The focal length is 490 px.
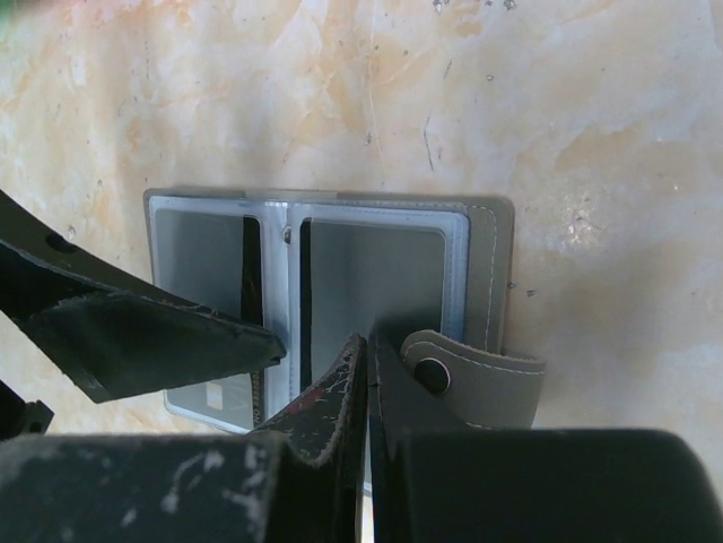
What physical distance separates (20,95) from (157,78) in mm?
135

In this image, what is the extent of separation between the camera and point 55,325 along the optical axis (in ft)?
0.532

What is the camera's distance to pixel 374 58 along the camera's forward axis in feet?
0.493

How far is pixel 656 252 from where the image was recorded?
0.369ft

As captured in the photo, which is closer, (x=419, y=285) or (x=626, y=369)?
(x=626, y=369)

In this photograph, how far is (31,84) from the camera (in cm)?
28.2

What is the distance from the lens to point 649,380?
0.117 m

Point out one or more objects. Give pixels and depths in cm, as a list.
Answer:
- card holder (379, 260): 15.3 cm
- credit cards (214, 396): 21.0 cm

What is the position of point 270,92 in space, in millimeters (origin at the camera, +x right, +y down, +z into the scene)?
(-33, -64, 178)

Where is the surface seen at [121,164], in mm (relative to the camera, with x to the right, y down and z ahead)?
(-115, -51, 240)

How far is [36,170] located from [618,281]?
314 mm

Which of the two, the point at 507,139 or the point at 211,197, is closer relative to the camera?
the point at 507,139

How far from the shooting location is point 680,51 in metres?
0.104

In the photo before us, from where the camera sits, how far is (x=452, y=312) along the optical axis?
14.2 centimetres

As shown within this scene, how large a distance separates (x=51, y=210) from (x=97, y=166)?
6.0cm

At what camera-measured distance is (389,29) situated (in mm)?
146

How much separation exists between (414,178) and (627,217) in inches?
2.39

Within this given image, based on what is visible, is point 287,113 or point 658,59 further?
point 287,113
